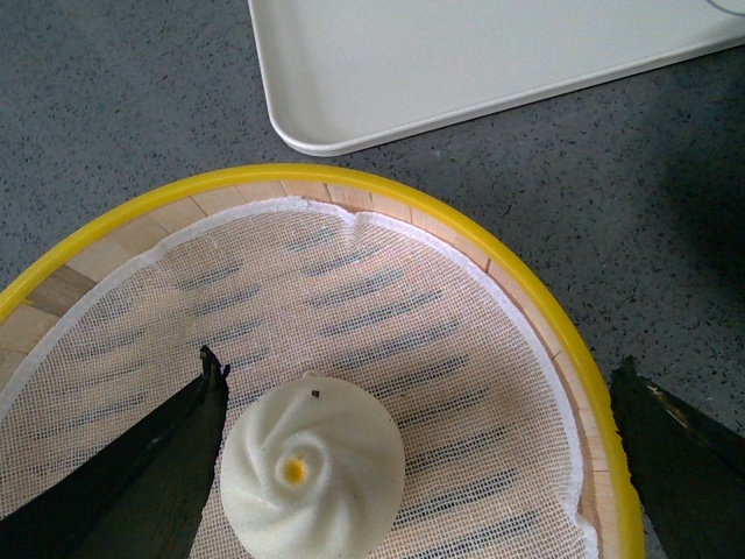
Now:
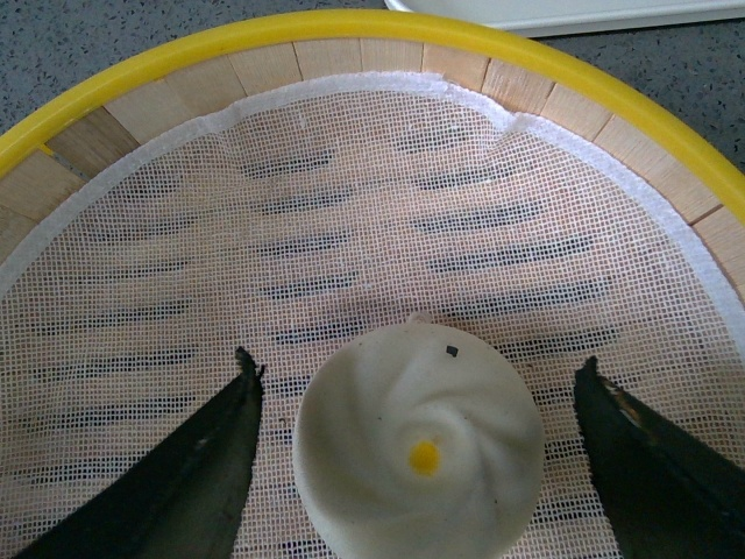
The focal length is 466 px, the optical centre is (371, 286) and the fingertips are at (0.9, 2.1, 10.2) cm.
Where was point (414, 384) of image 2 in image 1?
[288, 421]
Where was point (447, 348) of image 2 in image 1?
[312, 392]
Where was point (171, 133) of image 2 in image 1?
[119, 270]
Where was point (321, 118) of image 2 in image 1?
[228, 238]
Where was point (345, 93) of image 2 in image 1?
[240, 219]
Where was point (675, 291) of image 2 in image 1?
[494, 320]
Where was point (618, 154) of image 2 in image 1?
[429, 229]
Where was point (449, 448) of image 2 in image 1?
[311, 461]
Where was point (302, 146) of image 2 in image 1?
[218, 260]
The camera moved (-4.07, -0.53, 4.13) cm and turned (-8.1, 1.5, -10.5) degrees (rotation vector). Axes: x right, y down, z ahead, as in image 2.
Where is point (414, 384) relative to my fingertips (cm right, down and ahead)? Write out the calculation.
In image 1: (288, 421)
Lens distortion: small
Corrected for the turn = (288, 421) rotated by (8.1, -1.5, 10.5) degrees = (261, 335)
Disparity in x = 261 - 414 = -153 px
Pixels from centre = 261 - 371 = -110 px
Depth = (focal length · move right - pixels from centre · move ahead) / disparity = (466 · (-4.07) - (-110) · 4.13) / (-153) = (-1896.62 - (-454.3)) / (-153) = -1442.32 / (-153) = 9.4 cm
Right of the camera = (x - centre x) · depth / focal length = (414 - 371) · 9.4 / 466 = 0.9 cm
Down from the camera = (y - centre y) · depth / focal length = (384 - 286) · 9.4 / 466 = 2.0 cm
From the fingertips = (right, down, depth) - fingertips = (0.9, 2.0, 9.4) - (0.9, 2.1, 10.2) = (0.0, -0.1, -0.8) cm
Between the fingers? yes
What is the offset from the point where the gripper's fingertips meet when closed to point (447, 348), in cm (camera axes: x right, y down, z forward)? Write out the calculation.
In image 1: (312, 392)
Lens distortion: small
Corrected for the turn = (312, 392) rotated by (8.1, -1.5, 10.5) degrees = (289, 312)
Disparity in x = 289 - 447 = -158 px
Pixels from centre = 289 - 371 = -82 px
Depth = (focal length · move right - pixels from centre · move ahead) / disparity = (466 · (-4.07) - (-82) · 4.13) / (-158) = (-1896.62 - (-338.66)) / (-158) = -1557.96 / (-158) = 9.9 cm
Right of the camera = (x - centre x) · depth / focal length = (447 - 371) · 9.9 / 466 = 1.6 cm
Down from the camera = (y - centre y) · depth / focal length = (348 - 286) · 9.9 / 466 = 1.3 cm
From the fingertips = (right, down, depth) - fingertips = (1.6, 1.3, 9.9) - (0.9, 2.1, 10.2) = (0.7, -0.8, -0.3) cm
Between the fingers? yes
